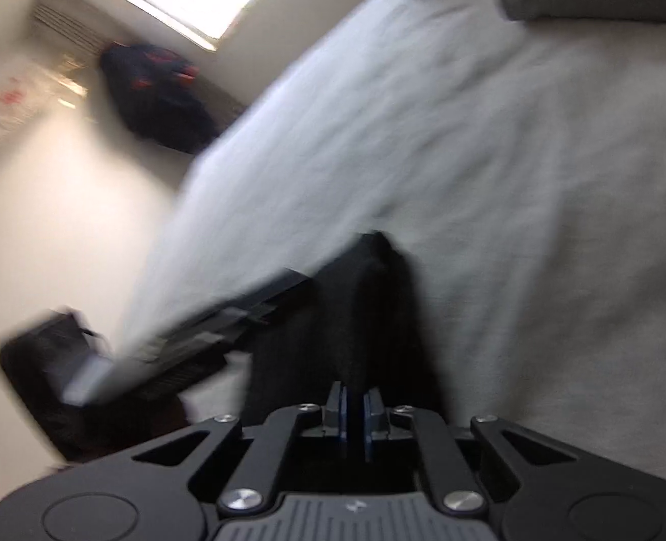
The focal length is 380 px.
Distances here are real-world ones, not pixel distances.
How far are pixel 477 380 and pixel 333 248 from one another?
0.197 metres

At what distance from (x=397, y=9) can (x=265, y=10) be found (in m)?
1.928

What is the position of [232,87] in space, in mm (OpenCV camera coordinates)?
(-783, -1414, 2594)

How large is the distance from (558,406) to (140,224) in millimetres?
2521

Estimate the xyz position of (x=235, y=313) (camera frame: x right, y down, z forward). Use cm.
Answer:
(-4.8, 2.1, 18.2)

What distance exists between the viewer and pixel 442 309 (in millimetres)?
201

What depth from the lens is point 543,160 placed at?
196 mm

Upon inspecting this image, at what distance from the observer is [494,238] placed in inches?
7.82

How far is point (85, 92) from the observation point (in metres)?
2.197

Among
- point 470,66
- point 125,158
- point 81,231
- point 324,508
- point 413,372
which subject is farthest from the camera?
point 125,158

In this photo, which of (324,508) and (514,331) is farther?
(514,331)

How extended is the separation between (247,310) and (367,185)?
0.207 m

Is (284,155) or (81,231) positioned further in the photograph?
(81,231)

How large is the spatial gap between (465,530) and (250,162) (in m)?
0.893

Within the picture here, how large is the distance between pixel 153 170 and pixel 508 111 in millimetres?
2668

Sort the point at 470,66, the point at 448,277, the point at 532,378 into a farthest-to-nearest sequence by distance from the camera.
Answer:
the point at 470,66 > the point at 448,277 > the point at 532,378

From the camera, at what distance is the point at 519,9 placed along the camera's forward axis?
26.5cm

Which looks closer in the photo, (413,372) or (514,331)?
(514,331)

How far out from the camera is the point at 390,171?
332mm

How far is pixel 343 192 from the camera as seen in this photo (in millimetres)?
382

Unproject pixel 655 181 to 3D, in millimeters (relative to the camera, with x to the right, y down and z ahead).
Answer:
(152, -47, 128)

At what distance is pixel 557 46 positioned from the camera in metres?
0.233

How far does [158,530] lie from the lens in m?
0.041
